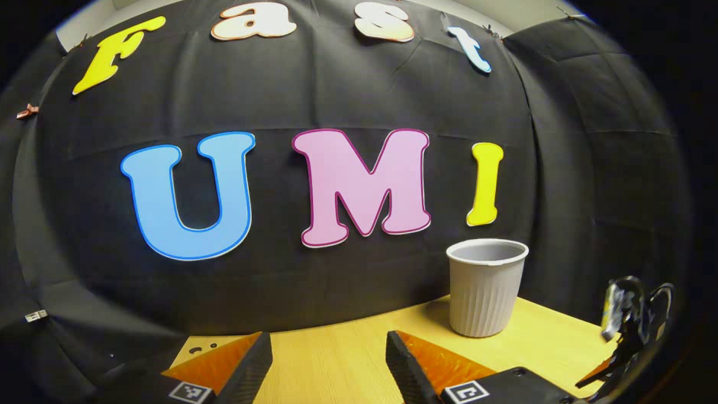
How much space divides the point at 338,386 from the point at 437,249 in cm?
45.8

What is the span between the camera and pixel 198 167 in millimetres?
403

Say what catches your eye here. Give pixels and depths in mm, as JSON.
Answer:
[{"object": "bin", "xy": [487, 286], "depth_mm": 460}]

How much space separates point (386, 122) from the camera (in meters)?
0.539

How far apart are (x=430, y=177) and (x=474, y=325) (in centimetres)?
43.2

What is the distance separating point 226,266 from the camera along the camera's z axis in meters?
0.446

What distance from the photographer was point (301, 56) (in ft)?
1.507

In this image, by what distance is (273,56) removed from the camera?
43.8 cm

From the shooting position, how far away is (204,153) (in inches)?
15.86

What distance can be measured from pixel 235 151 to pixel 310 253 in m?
0.291

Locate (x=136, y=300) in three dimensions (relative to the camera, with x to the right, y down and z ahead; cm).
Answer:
(-53.6, 26.1, 36.2)

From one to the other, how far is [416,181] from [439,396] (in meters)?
0.550

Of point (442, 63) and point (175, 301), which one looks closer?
point (175, 301)

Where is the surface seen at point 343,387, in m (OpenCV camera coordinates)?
(-0.014, 0.417, 0.355)

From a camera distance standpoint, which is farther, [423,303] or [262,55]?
[423,303]

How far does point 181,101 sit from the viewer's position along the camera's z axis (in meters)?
0.376

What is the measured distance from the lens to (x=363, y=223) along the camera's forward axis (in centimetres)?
54.6

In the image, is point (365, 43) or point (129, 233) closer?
point (129, 233)
